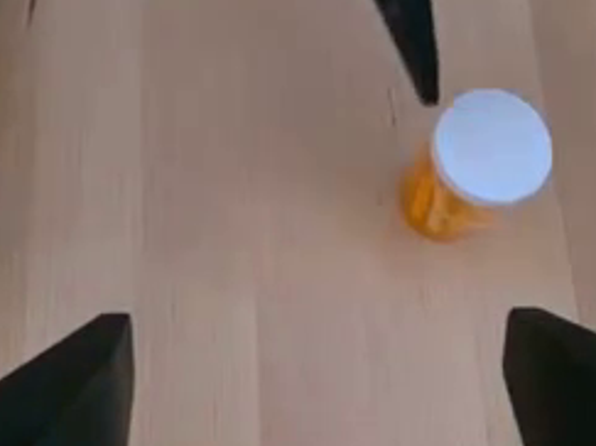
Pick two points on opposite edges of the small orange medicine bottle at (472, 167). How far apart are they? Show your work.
Physical size ≈ 3.9 cm
Edge pixels: (434, 129), (510, 205)
Size in the image = √((510 - 434)² + (205 - 129)²) = 107 px
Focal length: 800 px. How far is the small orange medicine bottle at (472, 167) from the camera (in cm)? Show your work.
Depth = focal length × physical size / size in the image = 800 × 3.9 / 107 = 29.2 cm
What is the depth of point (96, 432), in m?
0.084
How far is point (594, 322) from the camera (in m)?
0.348
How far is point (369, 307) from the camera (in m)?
0.341
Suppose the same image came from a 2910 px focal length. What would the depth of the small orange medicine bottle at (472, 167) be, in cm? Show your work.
Depth = focal length × physical size / size in the image = 2910 × 3.9 / 107 = 106.1 cm
